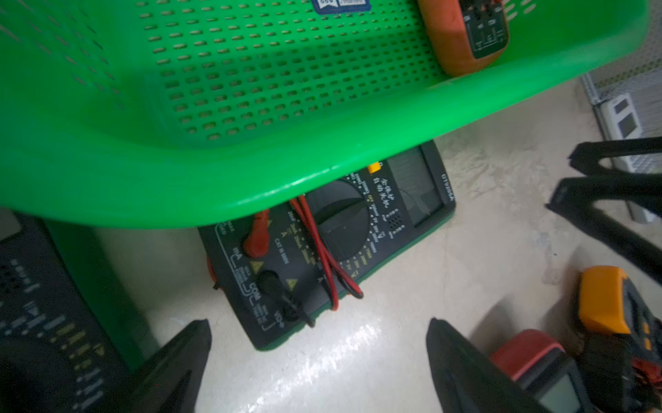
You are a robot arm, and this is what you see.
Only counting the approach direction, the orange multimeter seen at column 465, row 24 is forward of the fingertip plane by 15.5 cm.
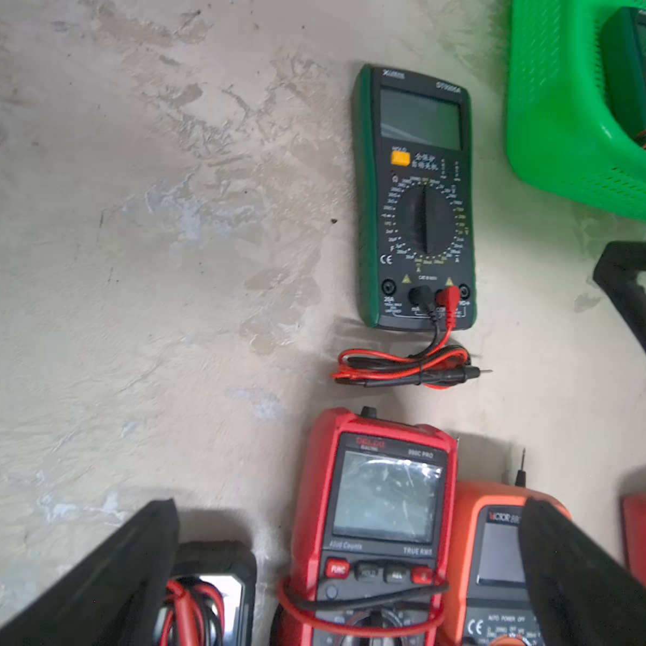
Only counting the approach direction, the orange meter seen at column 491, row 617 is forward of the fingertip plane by 4.5 cm.
